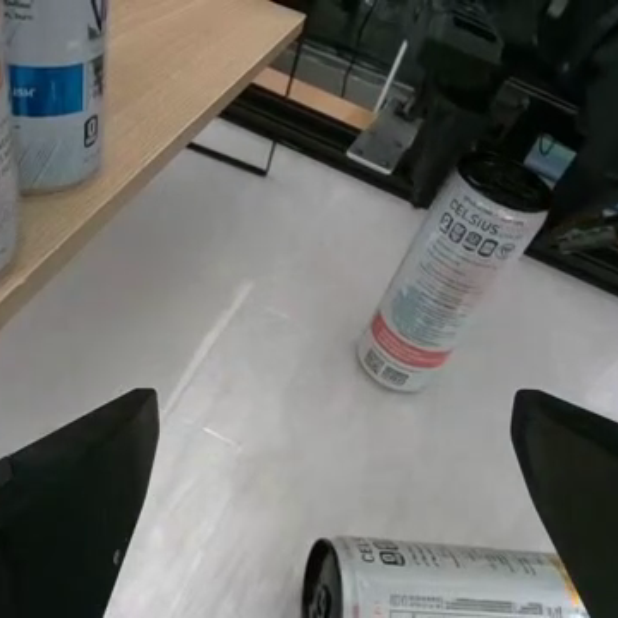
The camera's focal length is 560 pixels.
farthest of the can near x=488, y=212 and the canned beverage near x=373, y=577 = can
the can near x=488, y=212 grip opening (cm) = 4.7
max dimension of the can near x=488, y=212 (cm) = 16.0
